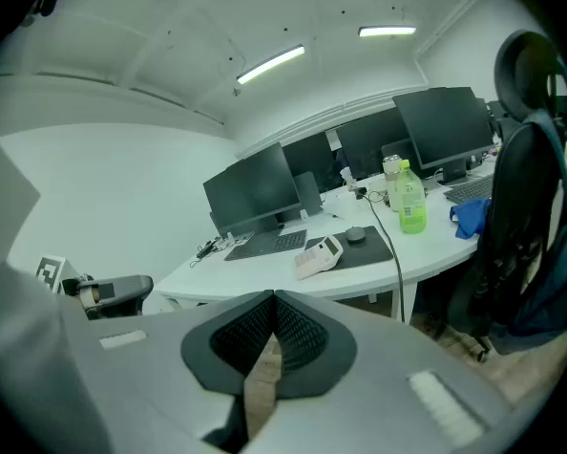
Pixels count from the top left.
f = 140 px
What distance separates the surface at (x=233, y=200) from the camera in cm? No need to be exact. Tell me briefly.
Somewhere near 75 centimeters.

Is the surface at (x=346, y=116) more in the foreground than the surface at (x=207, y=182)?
nope

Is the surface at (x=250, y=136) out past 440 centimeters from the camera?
nope

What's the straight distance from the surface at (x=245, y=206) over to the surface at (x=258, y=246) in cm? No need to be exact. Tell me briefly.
It comes to 22 centimeters.

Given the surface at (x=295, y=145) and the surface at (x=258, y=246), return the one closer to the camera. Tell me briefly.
The surface at (x=258, y=246), I think.

